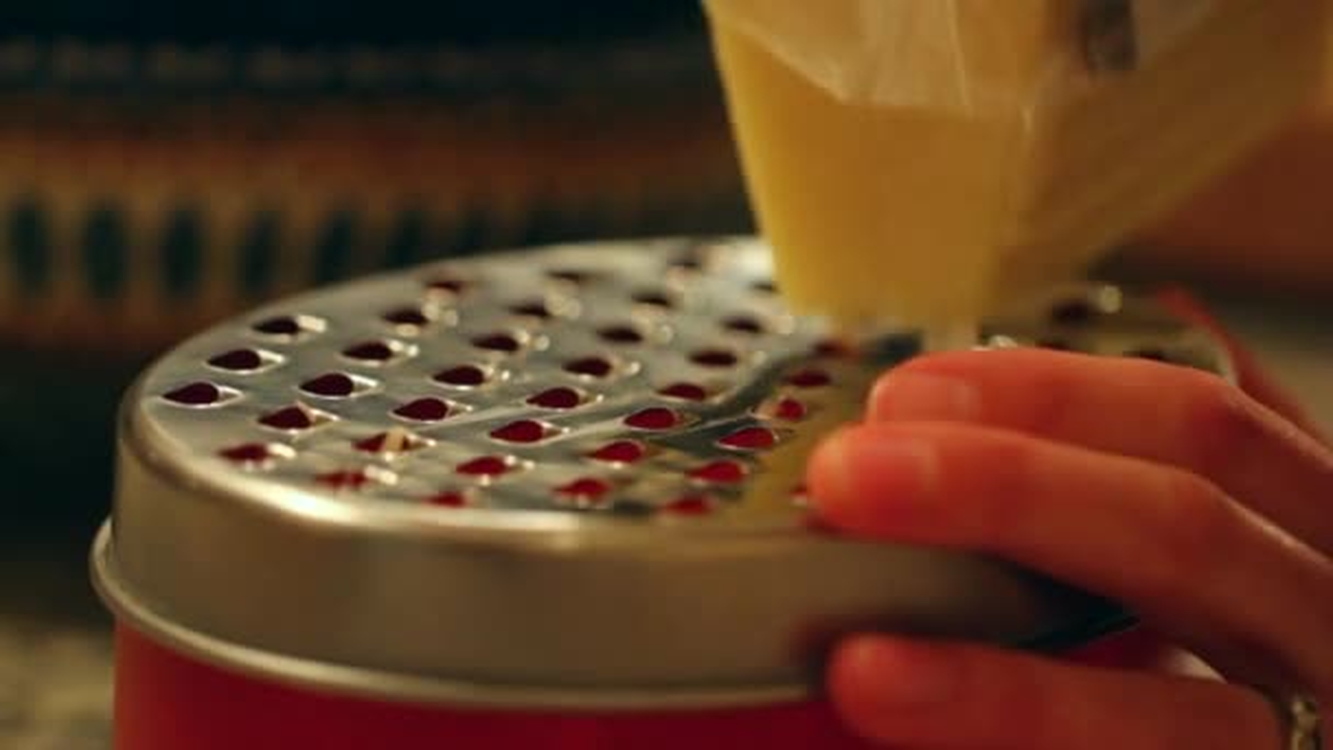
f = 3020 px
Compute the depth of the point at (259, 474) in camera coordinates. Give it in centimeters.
Approximately 32.5 centimeters.
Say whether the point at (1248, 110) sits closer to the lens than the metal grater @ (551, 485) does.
Nope.
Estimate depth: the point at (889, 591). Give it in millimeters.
Approximately 314 millimeters.
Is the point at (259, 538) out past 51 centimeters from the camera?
Nope.
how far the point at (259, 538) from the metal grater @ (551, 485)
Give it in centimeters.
Approximately 3.3 centimeters.
